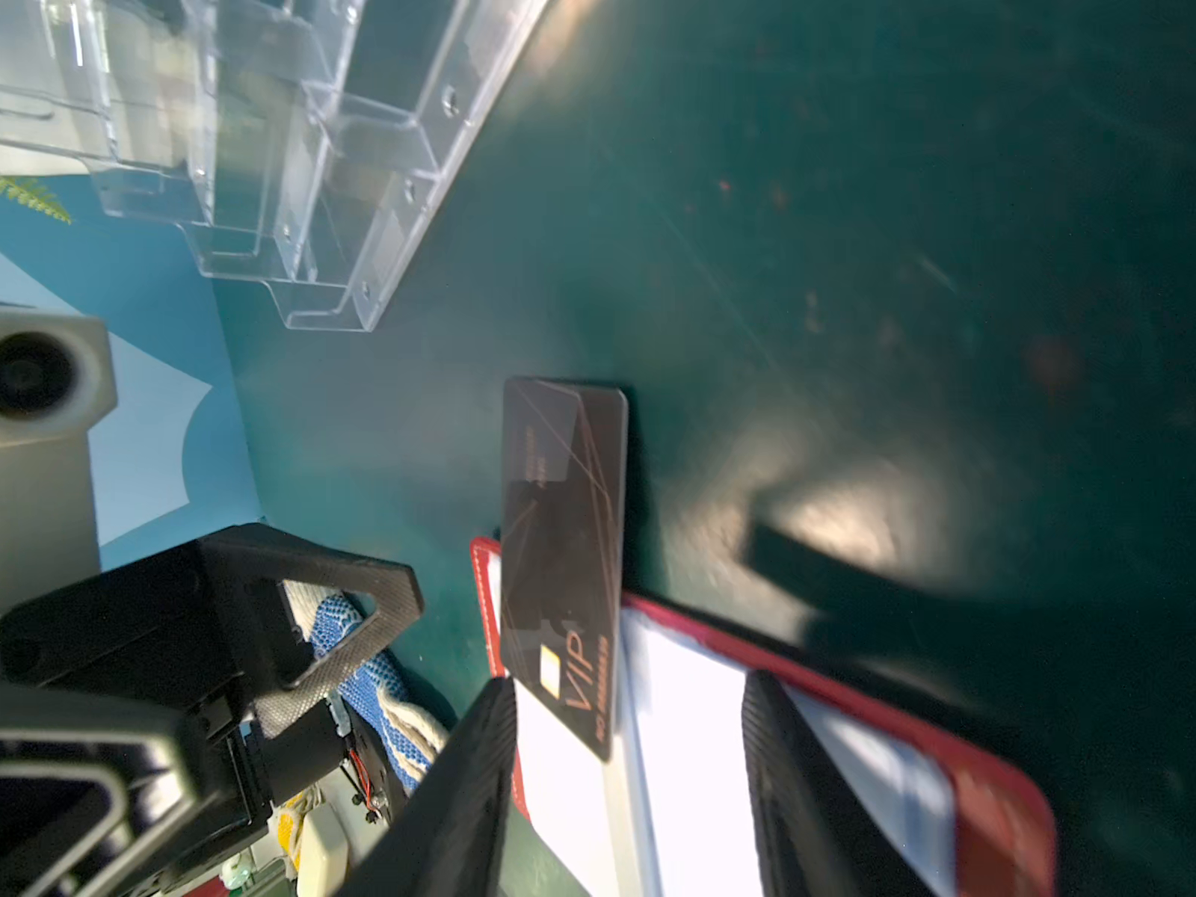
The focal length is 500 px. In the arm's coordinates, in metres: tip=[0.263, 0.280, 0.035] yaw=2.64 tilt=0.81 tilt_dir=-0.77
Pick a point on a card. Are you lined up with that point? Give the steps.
Card: pixel (565, 421)
Where the gripper would land, going straight down: (699, 666)
Offset right in the picture ≈ -0.045 m
Offset up in the picture ≈ 0.042 m
Picture right, in the arm's axes = (cos(yaw), sin(yaw)) = (cos(2.64), sin(2.64)) = (-0.877, 0.481)
Picture up, in the arm's axes = (-sin(yaw), cos(yaw)) = (-0.481, -0.877)
Move = offset right · picture right + offset up · picture up = -0.045 · (-0.877, 0.481) + 0.042 · (-0.481, -0.877) = (0.019, -0.058) m
Goal = tip + move = (0.263, 0.280) + (0.019, -0.058) = (0.282, 0.222) m
Length of the move = √(0.019² + (-0.058)²) = 0.061 m
Lined up (within 0.02 m)? 0.061 ≥ 0.02, so no
